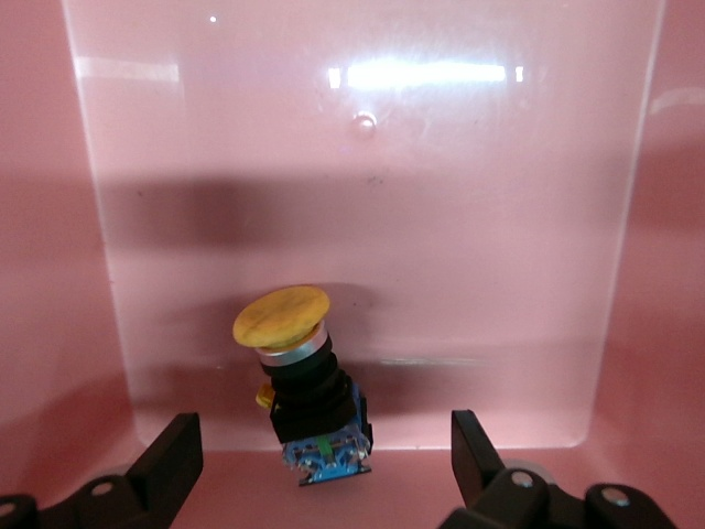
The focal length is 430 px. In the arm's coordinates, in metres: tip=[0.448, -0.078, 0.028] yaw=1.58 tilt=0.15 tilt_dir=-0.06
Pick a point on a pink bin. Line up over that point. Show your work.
Pink bin: at (476, 168)
Where the gripper would land: (328, 409)
Error right in the image ≈ 0.061 m
Error up in the image ≈ 0.093 m
Image right, in the arm's axes = (cos(yaw), sin(yaw)) = (cos(1.58), sin(1.58)) = (-0.009, 1.000)
Image up, in the arm's axes = (-sin(yaw), cos(yaw)) = (-1.000, -0.009)
Move = error right × image right + error up × image up = 0.061 × (-0.009, 1.000) + 0.093 × (-1.000, -0.009) = (-0.094, 0.060) m
Goal = tip + move = (0.448, -0.078) + (-0.094, 0.060) = (0.354, -0.018) m
Length of the move = √((-0.094)² + 0.060²) = 0.112 m
Lined up to begin with (within 0.02 m)? 0.112 ≥ 0.02, so no
